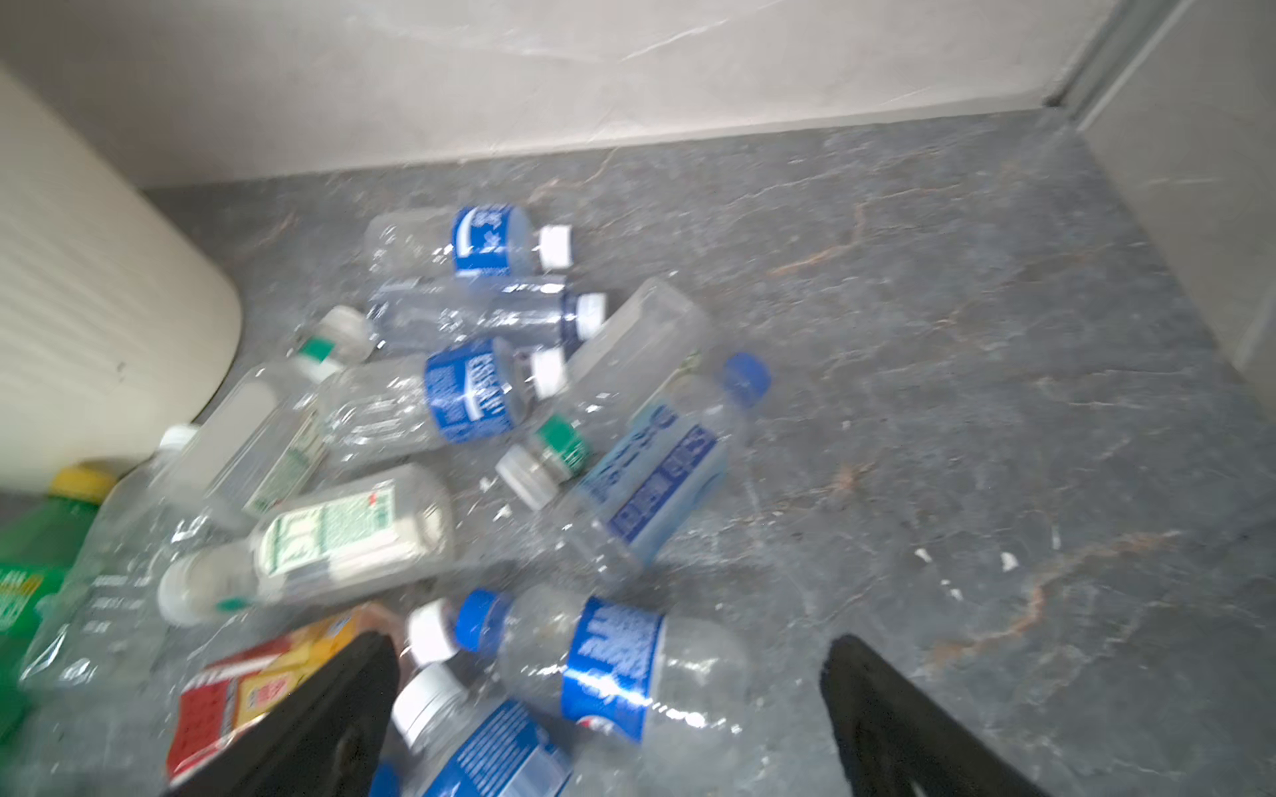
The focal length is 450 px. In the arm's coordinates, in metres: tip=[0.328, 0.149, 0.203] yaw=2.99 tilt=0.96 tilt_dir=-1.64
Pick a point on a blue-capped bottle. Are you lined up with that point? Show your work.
Blue-capped bottle: pixel (644, 676)
Spot straight below the gripper: (637, 651)
Offset right in the picture ≈ 0.003 m
Offset up in the picture ≈ -0.010 m
Picture right, in the arm's axes = (cos(yaw), sin(yaw)) = (cos(2.99), sin(2.99)) = (-0.989, 0.151)
Picture up, in the arm's axes = (-sin(yaw), cos(yaw)) = (-0.151, -0.989)
Move = offset right * picture right + offset up * picture up = 0.003 * (-0.989, 0.151) + (-0.010) * (-0.151, -0.989) = (-0.001, 0.010) m
New position = tip + move = (0.328, 0.149) + (-0.001, 0.010) = (0.327, 0.159) m
Distance to move = sqrt((-0.001)^2 + 0.010^2) = 0.010 m
Lined up (within 0.02 m)? 0.010 < 0.02, so yes
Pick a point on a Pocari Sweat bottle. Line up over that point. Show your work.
Pocari Sweat bottle: pixel (432, 242)
Spot straight below the gripper: (637, 651)
Offset right in the picture ≈ -0.151 m
Offset up in the picture ≈ 0.265 m
Picture right, in the arm's axes = (cos(yaw), sin(yaw)) = (cos(2.99), sin(2.99)) = (-0.989, 0.151)
Picture up, in the arm's axes = (-sin(yaw), cos(yaw)) = (-0.151, -0.989)
Move = offset right * picture right + offset up * picture up = -0.151 * (-0.989, 0.151) + 0.265 * (-0.151, -0.989) = (0.109, -0.285) m
New position = tip + move = (0.328, 0.149) + (0.109, -0.285) = (0.437, -0.136) m
Distance to move = sqrt(0.109^2 + (-0.285)^2) = 0.305 m
Lined up already (within 0.02 m)? 0.305 >= 0.02, so no
